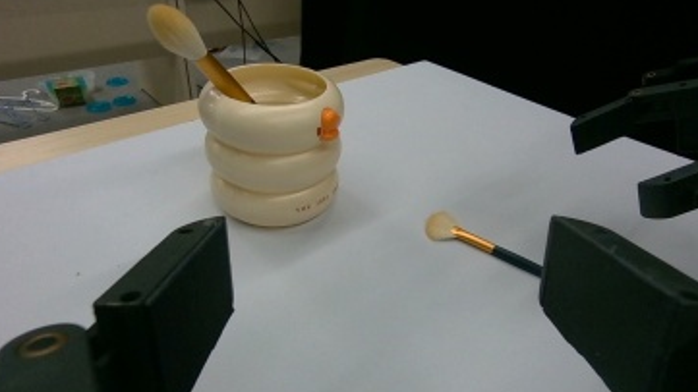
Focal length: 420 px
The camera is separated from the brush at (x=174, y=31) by 23.9 cm.
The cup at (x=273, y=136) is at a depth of 27.0 cm.
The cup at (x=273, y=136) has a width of 9.7 cm.
